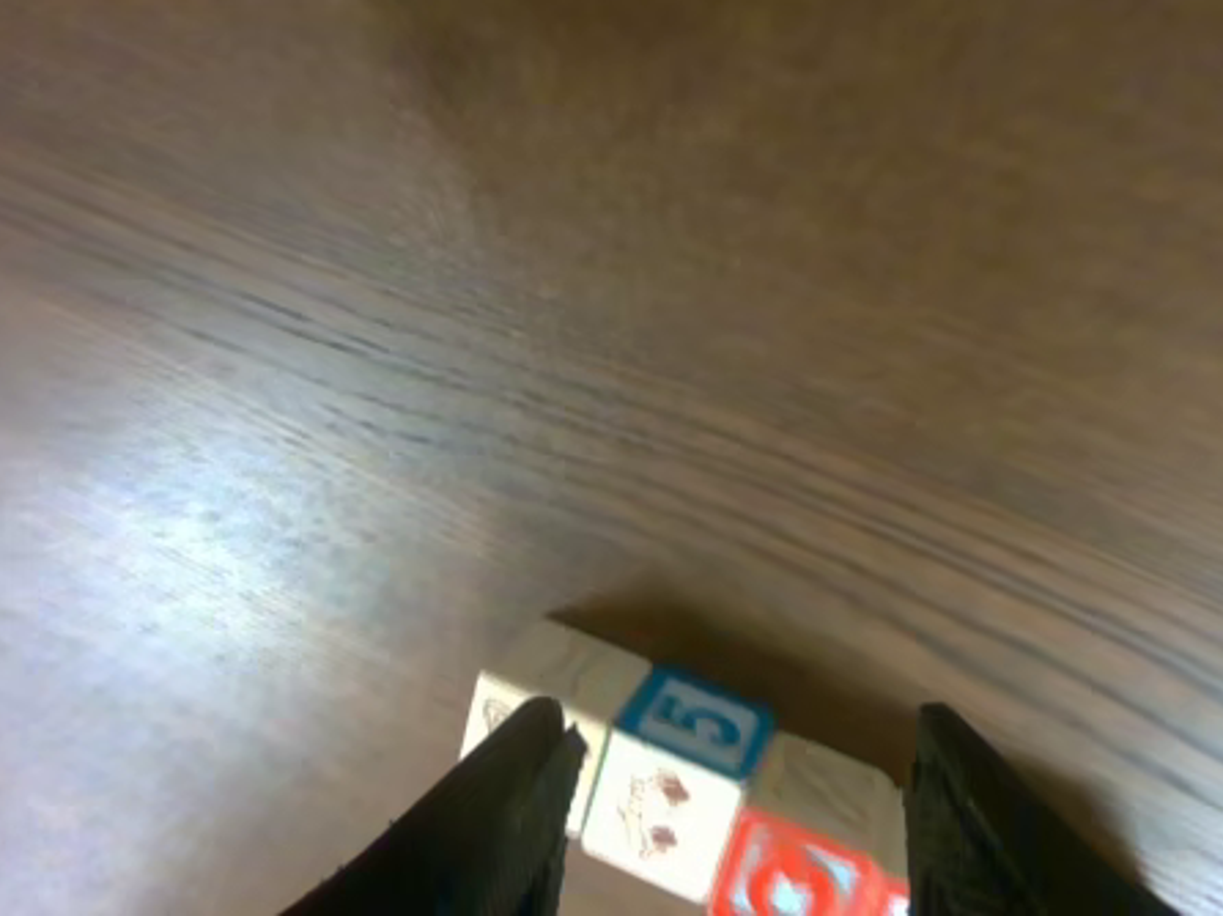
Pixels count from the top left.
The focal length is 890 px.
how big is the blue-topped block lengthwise 31 mm
